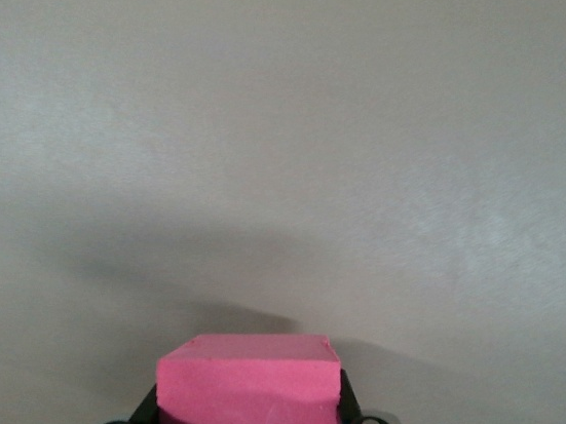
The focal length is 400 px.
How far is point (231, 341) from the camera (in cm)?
16.7
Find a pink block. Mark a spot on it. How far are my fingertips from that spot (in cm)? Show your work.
Where the fingertips would meet: at (254, 385), depth ~ 16.4 cm
Pink block: at (248, 402), depth ~ 12.4 cm
Forward = object depth - fingertip depth = 12.4 - 16.4 = -4.0 cm
Right of the fingertips ~ 0.1 cm
Down from the fingertips ~ -0.9 cm
Total distance = sqrt(forward**2 + right**2 + down**2) = sqrt((-4.0)**2 + 0.1**2 + (-0.9)**2) = 4.1 cm
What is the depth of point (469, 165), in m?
0.21
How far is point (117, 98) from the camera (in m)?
0.23
